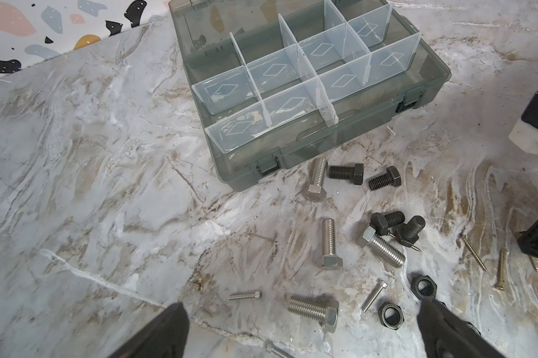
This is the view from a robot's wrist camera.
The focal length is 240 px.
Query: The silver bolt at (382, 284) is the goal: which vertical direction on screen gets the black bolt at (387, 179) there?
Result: down
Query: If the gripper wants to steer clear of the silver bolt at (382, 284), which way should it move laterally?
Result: left
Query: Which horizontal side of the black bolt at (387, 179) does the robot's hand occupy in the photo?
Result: left
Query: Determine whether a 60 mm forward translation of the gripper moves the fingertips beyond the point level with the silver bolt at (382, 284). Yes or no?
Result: no
